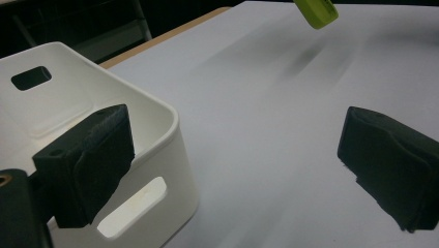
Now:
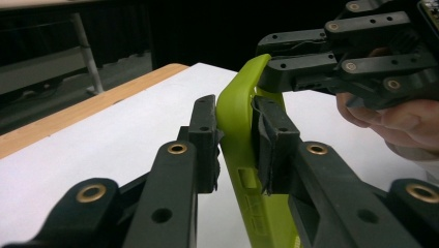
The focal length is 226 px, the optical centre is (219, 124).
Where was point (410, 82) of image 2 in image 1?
out of view
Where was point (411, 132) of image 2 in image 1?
out of view
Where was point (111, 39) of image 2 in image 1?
[161, 11]
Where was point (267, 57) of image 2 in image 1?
out of view
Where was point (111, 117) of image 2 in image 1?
[175, 42]
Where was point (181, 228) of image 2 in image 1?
on the gripper
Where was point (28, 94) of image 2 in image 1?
hidden
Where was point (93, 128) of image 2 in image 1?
[163, 49]
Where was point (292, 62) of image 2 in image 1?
out of view
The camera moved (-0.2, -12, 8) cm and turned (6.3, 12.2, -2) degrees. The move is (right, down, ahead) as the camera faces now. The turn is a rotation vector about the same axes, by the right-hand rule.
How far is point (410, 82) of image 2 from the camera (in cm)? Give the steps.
In image 1: out of view, so can't triangulate
Estimated depth ≈ 11.7 cm
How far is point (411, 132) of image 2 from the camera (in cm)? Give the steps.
In image 1: out of view, so can't triangulate
Estimated depth ≈ 13.8 cm
